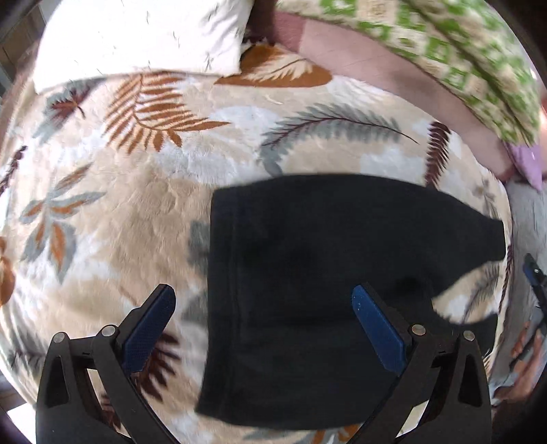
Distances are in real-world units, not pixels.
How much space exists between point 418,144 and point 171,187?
0.32 metres

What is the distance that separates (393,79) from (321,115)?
0.19 meters

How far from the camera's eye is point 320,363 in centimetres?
13.8

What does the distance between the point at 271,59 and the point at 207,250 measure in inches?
10.31

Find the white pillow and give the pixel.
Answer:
[137, 38]

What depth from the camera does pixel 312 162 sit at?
198 millimetres

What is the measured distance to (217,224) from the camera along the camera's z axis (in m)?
0.17

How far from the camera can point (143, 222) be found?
0.17 meters

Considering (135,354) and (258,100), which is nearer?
(135,354)

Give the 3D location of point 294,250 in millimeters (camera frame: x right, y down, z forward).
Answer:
(24, 20, 162)

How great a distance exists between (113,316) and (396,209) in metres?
0.29

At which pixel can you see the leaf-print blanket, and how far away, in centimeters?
(137, 205), 17.2 centimeters

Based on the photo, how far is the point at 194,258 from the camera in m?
0.17

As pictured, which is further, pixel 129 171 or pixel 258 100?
pixel 258 100

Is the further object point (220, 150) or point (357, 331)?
point (220, 150)

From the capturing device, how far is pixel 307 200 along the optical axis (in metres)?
0.17

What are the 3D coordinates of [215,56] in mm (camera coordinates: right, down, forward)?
(-55, -196, 183)

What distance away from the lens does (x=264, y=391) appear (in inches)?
5.23

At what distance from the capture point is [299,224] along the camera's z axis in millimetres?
168
